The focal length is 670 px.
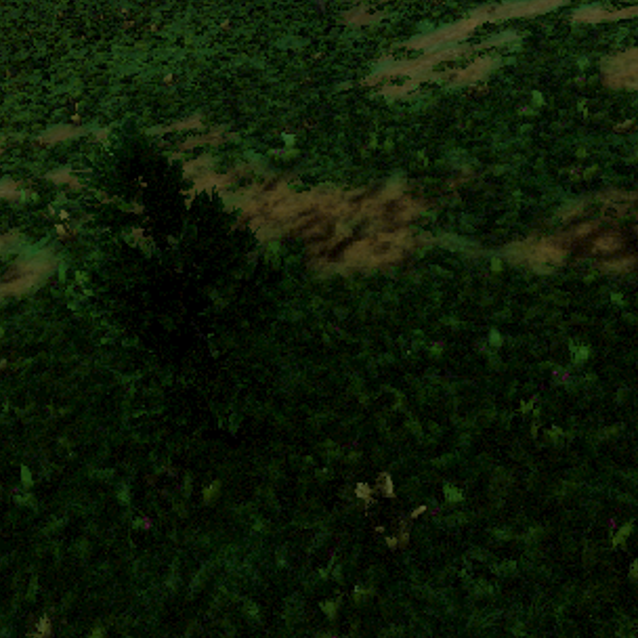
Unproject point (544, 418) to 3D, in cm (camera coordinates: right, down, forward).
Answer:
(214, 92, 679)

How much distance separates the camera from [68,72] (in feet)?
65.7

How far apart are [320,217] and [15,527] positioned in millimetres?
6443

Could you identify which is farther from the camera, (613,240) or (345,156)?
(345,156)

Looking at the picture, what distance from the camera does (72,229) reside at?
1245 cm

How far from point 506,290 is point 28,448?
19.8 ft

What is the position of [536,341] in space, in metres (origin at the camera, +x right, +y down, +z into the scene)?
(2.37, 0.20, 7.70)

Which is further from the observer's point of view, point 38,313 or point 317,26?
point 317,26

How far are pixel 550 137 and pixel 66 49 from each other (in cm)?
1752

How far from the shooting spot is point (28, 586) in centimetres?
626

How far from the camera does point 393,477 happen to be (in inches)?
255

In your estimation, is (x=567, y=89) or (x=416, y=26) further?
(x=416, y=26)

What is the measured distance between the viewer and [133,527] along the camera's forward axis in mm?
6254

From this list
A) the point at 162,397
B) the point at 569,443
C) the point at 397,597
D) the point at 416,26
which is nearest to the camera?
the point at 397,597

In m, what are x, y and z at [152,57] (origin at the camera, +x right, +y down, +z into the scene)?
(-5.31, -8.31, 20.17)

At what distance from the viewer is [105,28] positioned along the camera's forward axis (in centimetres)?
2228

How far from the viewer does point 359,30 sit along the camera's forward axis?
1978 centimetres

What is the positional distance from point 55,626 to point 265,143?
10568 millimetres

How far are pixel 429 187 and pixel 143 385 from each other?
18.7ft

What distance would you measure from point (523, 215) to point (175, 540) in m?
6.44

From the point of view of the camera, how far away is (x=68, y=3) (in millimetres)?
24893

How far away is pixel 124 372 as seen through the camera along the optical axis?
18.7 ft

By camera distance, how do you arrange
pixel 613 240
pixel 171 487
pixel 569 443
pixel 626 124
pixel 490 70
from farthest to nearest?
1. pixel 490 70
2. pixel 626 124
3. pixel 613 240
4. pixel 171 487
5. pixel 569 443
